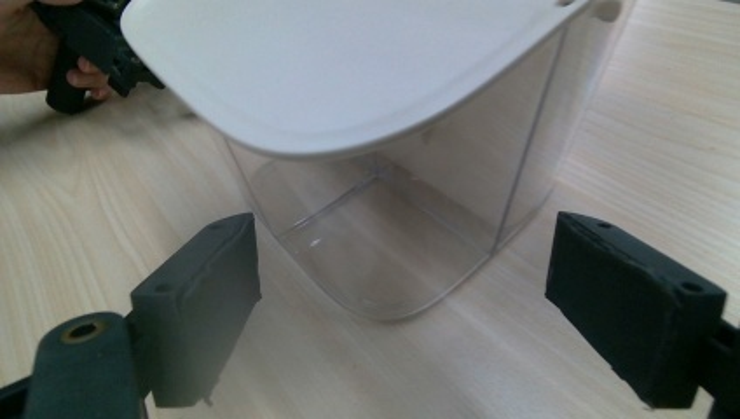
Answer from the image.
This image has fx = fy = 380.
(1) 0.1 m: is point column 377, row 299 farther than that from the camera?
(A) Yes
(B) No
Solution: A
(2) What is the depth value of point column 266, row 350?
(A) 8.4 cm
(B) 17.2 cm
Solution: B
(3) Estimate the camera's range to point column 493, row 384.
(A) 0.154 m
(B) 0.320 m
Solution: A
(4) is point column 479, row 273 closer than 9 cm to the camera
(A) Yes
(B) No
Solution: B
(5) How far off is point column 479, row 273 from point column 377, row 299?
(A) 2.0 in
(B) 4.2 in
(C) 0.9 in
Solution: A
